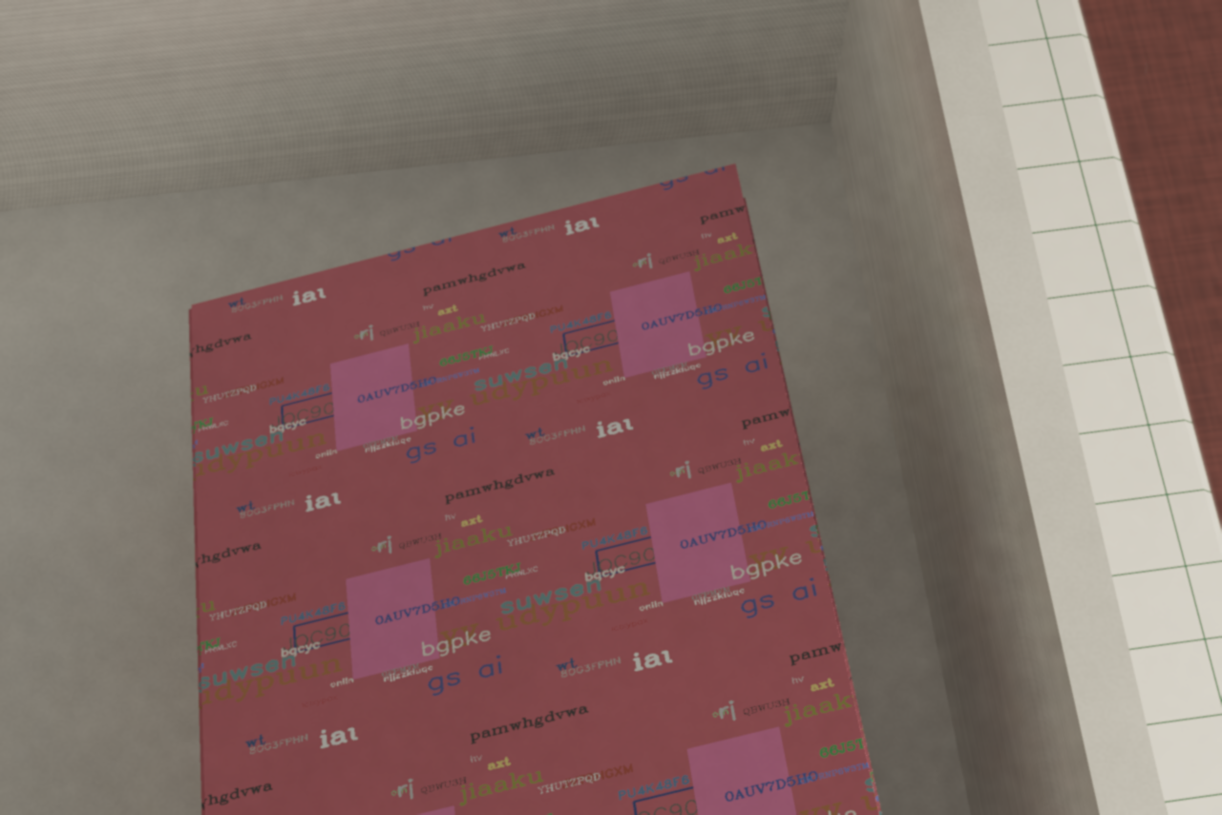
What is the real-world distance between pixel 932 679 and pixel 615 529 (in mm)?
114

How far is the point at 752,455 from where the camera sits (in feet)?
1.918

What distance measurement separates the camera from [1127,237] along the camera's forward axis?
0.720 m

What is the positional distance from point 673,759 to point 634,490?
0.214 ft

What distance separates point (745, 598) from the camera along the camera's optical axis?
561 millimetres

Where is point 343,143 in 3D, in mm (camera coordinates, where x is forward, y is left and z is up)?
(709, 62, 61)

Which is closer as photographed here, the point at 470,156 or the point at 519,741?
the point at 519,741

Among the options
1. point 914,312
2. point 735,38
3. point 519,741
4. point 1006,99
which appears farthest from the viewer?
point 1006,99

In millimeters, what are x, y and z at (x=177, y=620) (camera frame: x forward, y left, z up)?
(668, 95, -47)

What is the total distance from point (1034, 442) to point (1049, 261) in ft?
0.538

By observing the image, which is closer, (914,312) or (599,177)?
(914,312)

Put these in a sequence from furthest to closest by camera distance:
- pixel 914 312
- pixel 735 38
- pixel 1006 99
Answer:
pixel 1006 99 > pixel 735 38 > pixel 914 312

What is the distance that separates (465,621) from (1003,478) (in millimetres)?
105

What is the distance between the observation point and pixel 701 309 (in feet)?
2.017

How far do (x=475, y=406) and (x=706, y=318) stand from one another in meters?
0.049

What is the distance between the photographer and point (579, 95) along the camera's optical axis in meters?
0.705

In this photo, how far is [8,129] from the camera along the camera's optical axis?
68.5 cm

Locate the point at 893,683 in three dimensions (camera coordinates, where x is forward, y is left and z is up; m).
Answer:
(0.664, -0.061, -0.060)

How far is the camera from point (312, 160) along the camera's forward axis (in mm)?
714

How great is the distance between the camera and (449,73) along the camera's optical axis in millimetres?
690

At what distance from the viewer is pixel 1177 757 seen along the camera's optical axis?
2.165ft

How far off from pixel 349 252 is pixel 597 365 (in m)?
0.119
